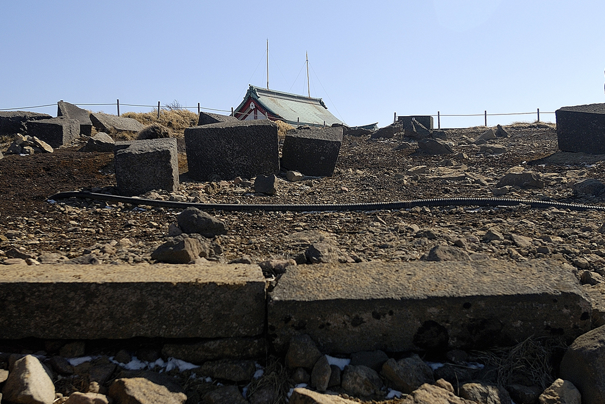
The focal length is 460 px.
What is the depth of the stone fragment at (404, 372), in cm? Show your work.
Edges: (381, 373), (433, 373)
Actual size ≈ 23.2 cm
Apparent size = 433 - 381 = 52 px
Depth = focal length × actual size / apparent size = 460 × 23.2 / 52 = 205.2 cm
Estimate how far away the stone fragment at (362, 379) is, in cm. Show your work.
Edges: (341, 383), (383, 383)
Actual size ≈ 18.3 cm
Apparent size = 383 - 341 = 42 px
Depth = focal length × actual size / apparent size = 460 × 18.3 / 42 = 200.4 cm
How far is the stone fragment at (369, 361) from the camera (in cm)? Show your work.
Edges: (351, 353), (384, 362)
Actual size ≈ 15.8 cm
Apparent size = √((384 - 351)² + (362 - 353)²) = 34 px
Depth = focal length × actual size / apparent size = 460 × 15.8 / 34 = 213.8 cm
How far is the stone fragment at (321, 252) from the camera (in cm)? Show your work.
Edges: (305, 253), (337, 252)
Actual size ≈ 20.9 cm
Apparent size = √((337 - 305)² + (253 - 252)²) = 32 px
Depth = focal length × actual size / apparent size = 460 × 20.9 / 32 = 300.4 cm
